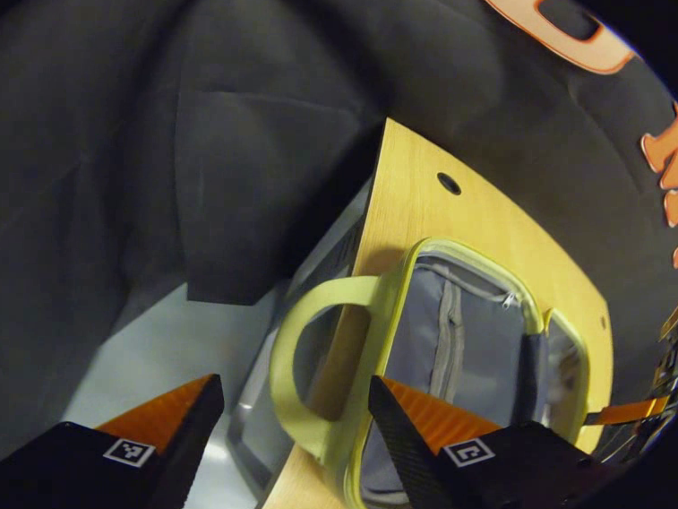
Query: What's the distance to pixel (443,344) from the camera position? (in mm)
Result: 244 mm
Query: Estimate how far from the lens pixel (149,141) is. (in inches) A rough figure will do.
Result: 16 in
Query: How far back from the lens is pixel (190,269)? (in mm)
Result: 794 mm
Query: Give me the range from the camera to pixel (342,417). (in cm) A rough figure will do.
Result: 15 cm
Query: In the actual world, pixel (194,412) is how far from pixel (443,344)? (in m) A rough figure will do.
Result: 0.22 m
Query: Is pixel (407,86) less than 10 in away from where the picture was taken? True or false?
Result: false
